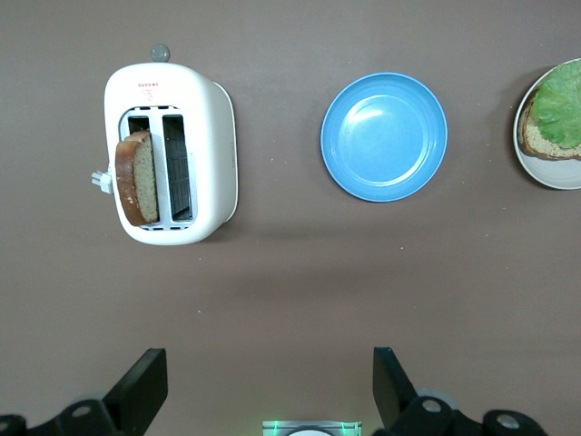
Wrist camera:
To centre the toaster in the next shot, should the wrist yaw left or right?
Left
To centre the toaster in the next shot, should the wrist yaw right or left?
Left
